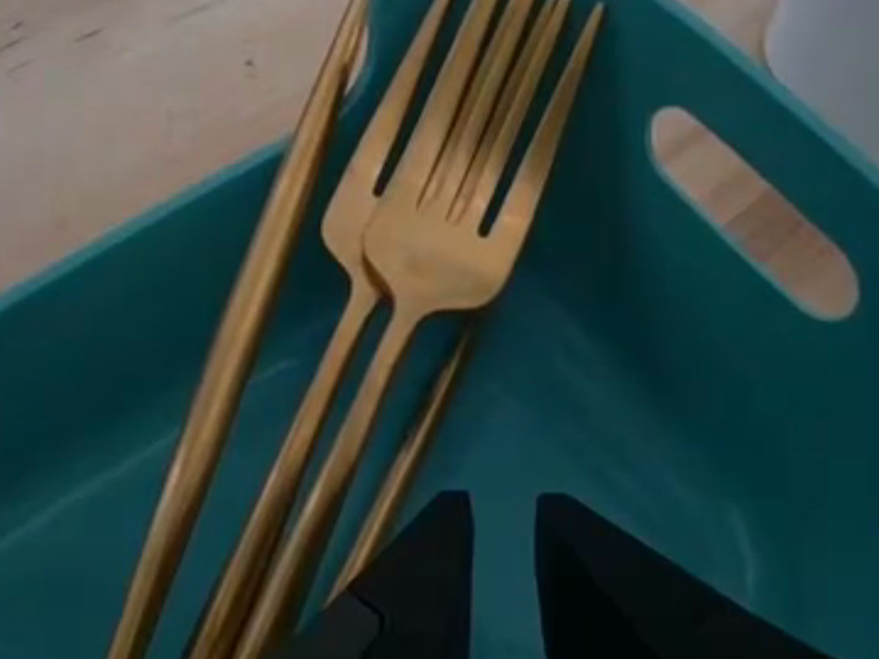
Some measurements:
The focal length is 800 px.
If the camera pans steadily, which direction, left or right, keeps the teal bin seen at x=863, y=461 in view the longest?
Answer: right
Is it false that the handle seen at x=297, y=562 sits left of the photo's centre?
Answer: no
With pixel columns counted from the left edge, is the centre column minus the handle's column negative or positive?
Answer: positive
